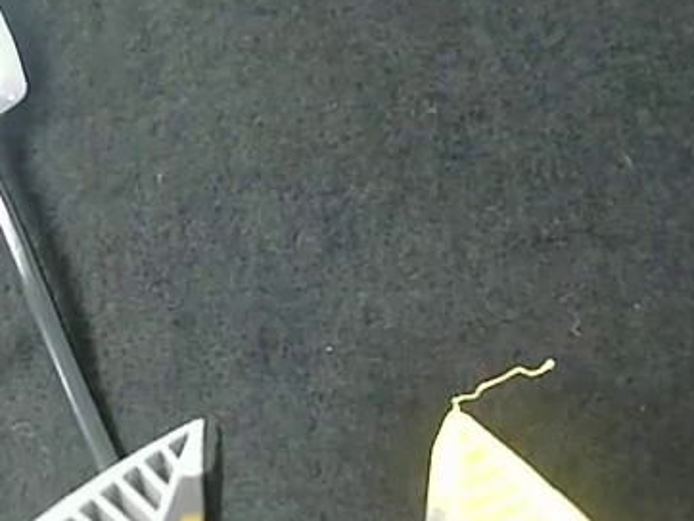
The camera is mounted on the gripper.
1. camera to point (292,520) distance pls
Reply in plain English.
It's roughly 15.5 cm from the lens.
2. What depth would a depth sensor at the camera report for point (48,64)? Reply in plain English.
19.9 cm, roughly.
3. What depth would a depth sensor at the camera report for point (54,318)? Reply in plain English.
Depth: 17.5 cm.
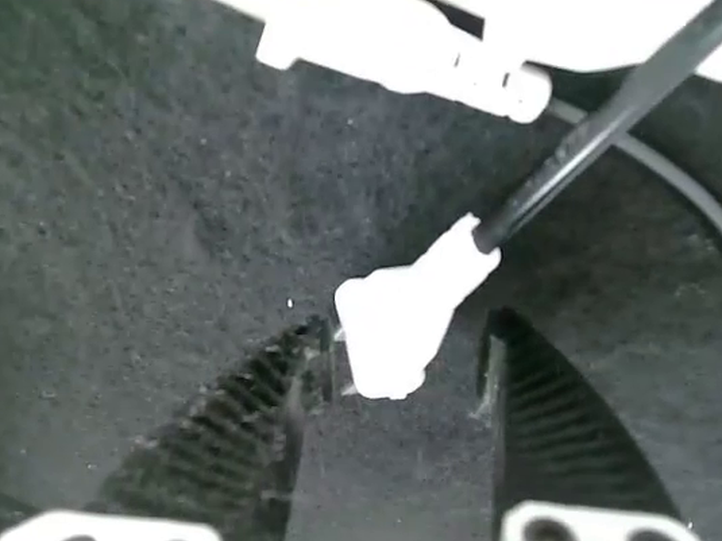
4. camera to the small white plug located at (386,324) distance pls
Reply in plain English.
It's roughly 11.5 cm from the lens.
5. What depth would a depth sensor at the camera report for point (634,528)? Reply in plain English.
7.5 cm, roughly.
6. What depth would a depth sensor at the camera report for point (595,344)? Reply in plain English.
Depth: 12.8 cm.
